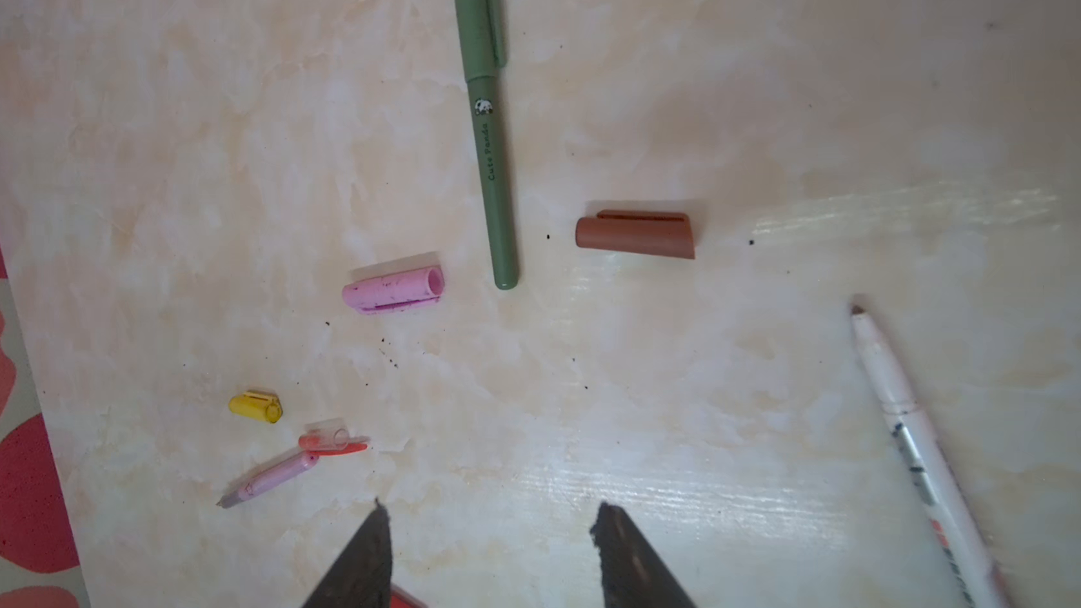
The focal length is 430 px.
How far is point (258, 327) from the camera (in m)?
0.28
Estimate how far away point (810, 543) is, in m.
0.15
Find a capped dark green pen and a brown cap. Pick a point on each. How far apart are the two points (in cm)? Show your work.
Capped dark green pen: at (485, 103), depth ~ 17.2 cm
Brown cap: at (636, 235), depth ~ 15.6 cm
Difference across the image ~ 7.5 cm
Depth difference = 17.2 - 15.6 = 1.6 cm
Total distance = sqrt(difference across the image**2 + depth difference**2) = sqrt(7.5**2 + 1.6**2) = 7.7 cm
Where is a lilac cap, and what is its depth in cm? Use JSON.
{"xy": [395, 290], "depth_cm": 20.7}
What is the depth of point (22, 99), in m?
0.38
